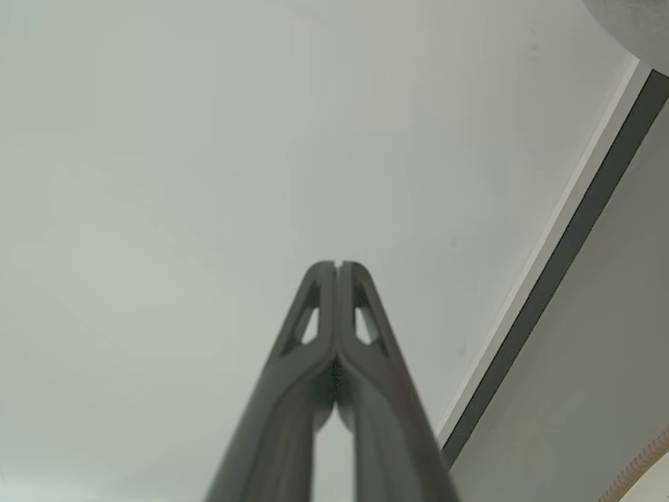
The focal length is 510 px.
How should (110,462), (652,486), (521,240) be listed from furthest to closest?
(110,462)
(521,240)
(652,486)

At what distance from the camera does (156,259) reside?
749mm

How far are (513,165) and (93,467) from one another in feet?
3.056

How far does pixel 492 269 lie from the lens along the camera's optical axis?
79.0 cm

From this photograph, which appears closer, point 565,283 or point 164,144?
point 164,144

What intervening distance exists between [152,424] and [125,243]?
1.253 feet

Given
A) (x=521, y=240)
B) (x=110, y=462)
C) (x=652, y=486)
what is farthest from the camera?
(x=110, y=462)

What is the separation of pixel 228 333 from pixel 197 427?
233mm

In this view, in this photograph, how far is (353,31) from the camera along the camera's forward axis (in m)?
0.597

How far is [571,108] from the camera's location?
0.661 metres

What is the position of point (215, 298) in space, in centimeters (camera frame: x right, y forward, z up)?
(-18.4, 79.0, -7.3)

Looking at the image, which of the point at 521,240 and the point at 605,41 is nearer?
the point at 605,41

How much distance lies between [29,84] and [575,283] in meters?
0.796

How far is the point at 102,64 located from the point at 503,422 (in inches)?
32.76

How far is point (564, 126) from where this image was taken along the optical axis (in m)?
0.673

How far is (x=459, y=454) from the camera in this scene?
101.8cm

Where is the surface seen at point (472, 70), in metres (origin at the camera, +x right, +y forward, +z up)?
(0.172, 0.628, 0.226)

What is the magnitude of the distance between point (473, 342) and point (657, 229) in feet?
1.116

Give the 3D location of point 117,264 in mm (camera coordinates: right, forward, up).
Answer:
(-319, 749, -19)

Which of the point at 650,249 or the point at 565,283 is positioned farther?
the point at 565,283

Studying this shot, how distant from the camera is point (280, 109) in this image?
2.110 feet

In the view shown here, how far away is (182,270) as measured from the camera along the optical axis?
0.759 m

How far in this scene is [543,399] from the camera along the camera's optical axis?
80.3cm
